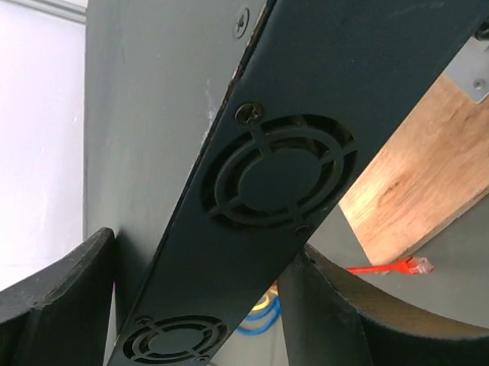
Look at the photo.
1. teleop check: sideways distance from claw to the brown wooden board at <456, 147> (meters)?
0.218 right
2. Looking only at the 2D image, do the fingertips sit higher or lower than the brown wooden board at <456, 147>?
lower
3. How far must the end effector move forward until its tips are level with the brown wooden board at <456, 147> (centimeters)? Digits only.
16.1
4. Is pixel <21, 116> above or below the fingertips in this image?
above
